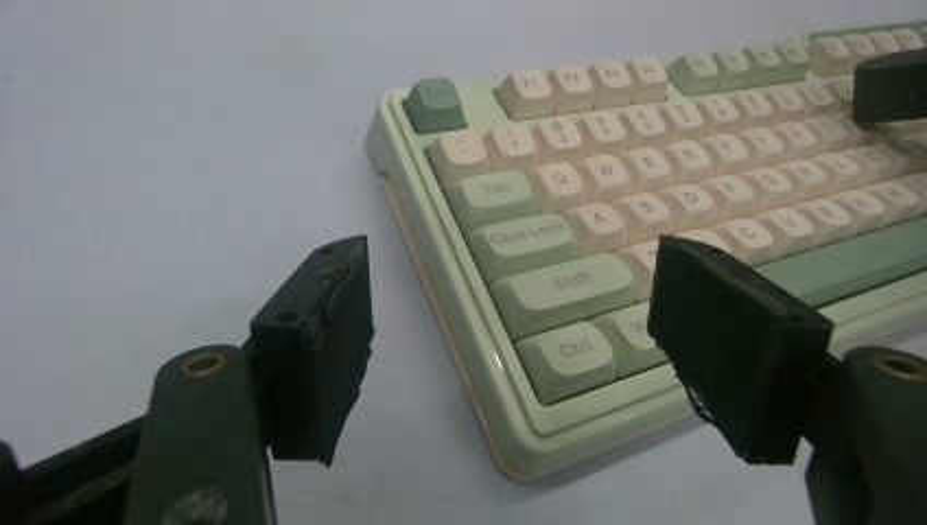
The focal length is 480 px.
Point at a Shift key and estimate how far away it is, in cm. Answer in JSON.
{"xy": [545, 298], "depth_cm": 12.9}
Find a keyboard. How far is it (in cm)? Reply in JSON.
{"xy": [552, 165], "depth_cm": 16.1}
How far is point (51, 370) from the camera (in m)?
0.131
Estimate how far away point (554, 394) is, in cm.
11.9
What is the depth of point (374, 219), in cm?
18.1
